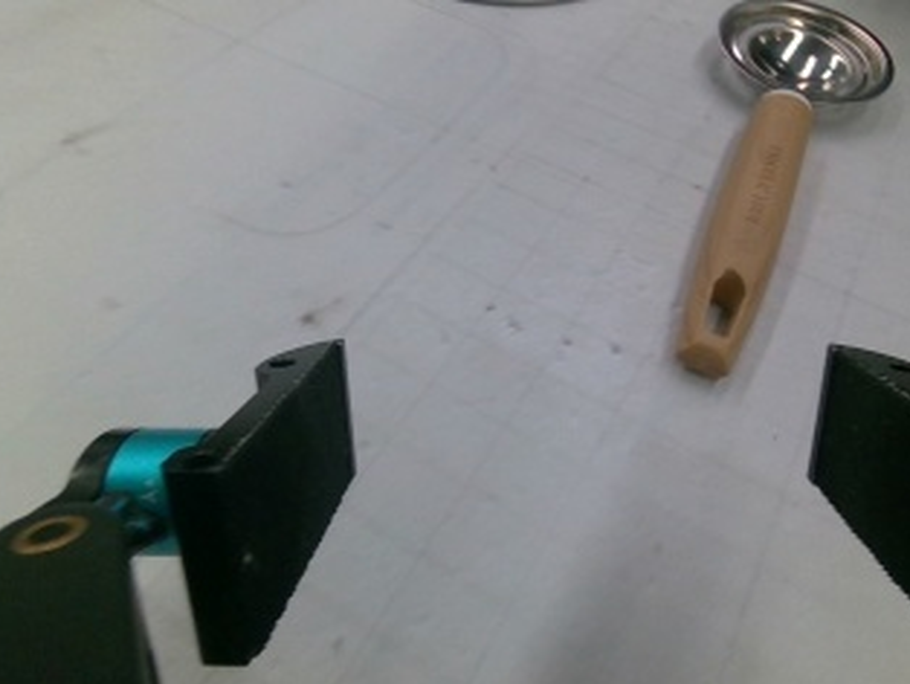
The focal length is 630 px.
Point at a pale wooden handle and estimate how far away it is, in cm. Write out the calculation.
Location: (746, 227)
Endpoints: (711, 222), (777, 244)
Size in pixels = sqrt((777 - 711)^2 + (244 - 222)^2) = 70 px
Actual size: about 2.1 cm
Depth = focal length * actual size / size in pixels = 630 * 2.1 / 70 = 18.9 cm
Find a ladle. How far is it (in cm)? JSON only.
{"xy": [804, 50], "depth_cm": 26.8}
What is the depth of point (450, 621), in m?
0.139
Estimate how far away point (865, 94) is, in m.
0.253
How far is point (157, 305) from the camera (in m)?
0.180
